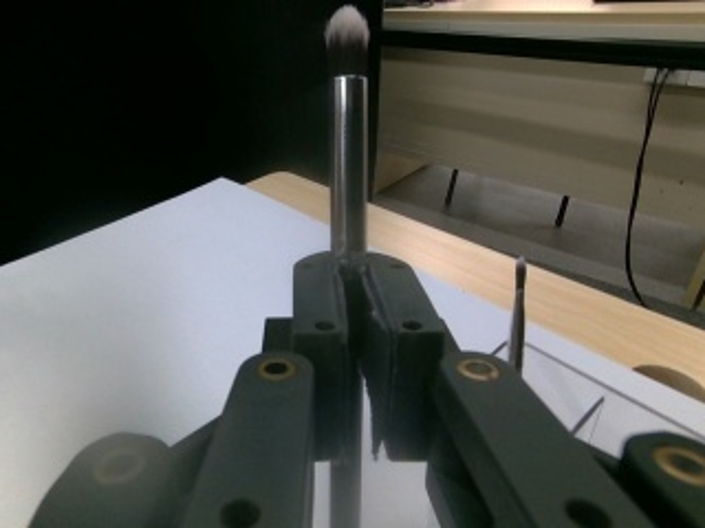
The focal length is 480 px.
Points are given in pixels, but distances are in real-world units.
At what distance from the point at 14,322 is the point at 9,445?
15.1 cm

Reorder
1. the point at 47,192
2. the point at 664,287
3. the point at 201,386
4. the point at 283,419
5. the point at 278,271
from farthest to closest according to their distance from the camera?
1. the point at 664,287
2. the point at 47,192
3. the point at 278,271
4. the point at 201,386
5. the point at 283,419

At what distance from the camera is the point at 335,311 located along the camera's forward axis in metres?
0.09

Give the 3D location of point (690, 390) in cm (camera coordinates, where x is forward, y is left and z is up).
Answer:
(35.8, -23.6, -8.9)

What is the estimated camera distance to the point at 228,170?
41.60 inches

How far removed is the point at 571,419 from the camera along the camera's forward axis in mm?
313

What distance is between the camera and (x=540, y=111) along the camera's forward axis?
1382mm

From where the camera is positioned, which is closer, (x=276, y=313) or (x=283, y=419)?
(x=283, y=419)

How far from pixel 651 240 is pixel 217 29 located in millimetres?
1510

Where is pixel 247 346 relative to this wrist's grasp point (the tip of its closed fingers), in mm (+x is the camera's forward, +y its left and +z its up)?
(263, 81, -60)

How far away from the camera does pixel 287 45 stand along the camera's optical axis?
3.476 feet

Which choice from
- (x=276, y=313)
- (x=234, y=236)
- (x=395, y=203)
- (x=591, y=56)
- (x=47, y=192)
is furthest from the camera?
(x=395, y=203)

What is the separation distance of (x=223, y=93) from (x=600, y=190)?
1.04 meters

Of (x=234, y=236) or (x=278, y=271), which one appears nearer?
(x=278, y=271)

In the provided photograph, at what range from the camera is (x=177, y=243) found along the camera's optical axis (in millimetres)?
516

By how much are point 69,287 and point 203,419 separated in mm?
243

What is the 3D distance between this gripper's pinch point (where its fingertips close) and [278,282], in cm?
34.0

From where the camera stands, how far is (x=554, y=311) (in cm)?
43.2

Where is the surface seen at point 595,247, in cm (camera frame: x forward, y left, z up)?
(168.2, -80.9, 5.5)

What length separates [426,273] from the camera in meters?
0.45

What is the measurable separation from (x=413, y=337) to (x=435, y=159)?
1.69 m

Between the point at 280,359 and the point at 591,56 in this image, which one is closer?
the point at 280,359

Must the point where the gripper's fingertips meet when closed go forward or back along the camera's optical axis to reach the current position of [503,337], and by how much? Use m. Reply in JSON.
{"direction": "forward", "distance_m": 0.262}

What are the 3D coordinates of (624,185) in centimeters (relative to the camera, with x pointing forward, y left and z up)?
(133.7, -71.7, 20.8)

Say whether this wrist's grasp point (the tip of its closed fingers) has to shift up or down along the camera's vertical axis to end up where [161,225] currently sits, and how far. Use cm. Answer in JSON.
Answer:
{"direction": "up", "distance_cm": 5.2}

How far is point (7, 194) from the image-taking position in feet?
2.39

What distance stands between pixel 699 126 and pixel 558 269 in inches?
21.61
